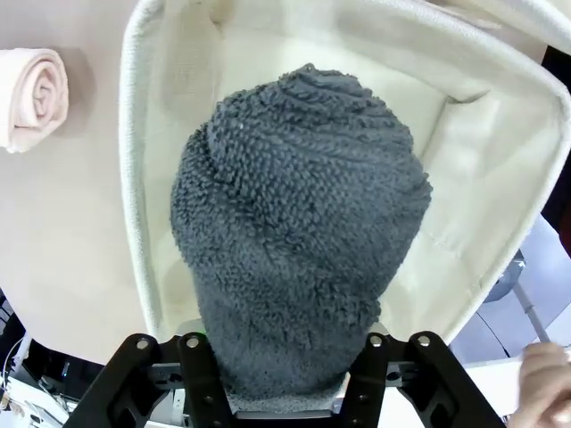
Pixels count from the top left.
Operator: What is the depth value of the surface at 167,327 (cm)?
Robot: 19.8 cm
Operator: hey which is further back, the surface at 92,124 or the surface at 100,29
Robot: the surface at 92,124
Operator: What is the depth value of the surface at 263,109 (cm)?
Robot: 7.3 cm
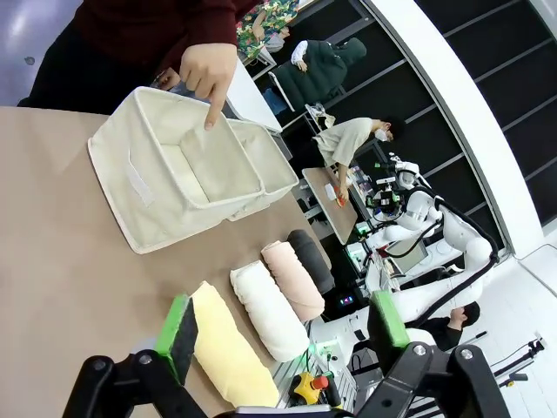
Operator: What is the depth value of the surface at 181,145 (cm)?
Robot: 68.4 cm
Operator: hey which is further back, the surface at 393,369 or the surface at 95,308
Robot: the surface at 95,308
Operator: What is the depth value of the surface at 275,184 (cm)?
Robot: 95.6 cm
